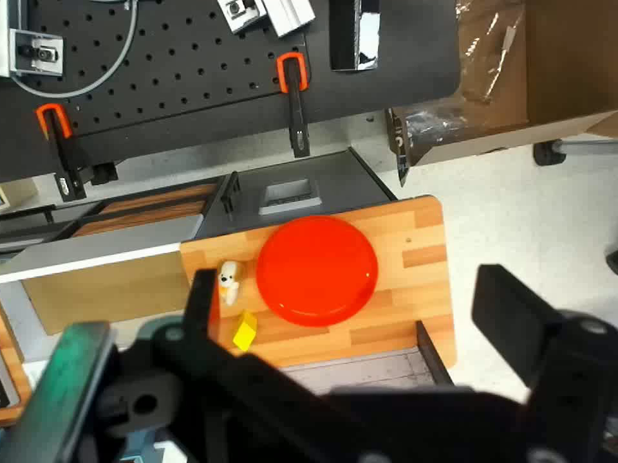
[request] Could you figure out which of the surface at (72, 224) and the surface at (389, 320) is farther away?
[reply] the surface at (72, 224)
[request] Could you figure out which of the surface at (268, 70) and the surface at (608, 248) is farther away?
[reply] the surface at (608, 248)
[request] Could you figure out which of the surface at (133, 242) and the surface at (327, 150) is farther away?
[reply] the surface at (327, 150)
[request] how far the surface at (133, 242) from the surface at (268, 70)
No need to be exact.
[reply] about 16 inches
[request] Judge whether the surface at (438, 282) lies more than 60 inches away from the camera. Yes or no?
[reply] no
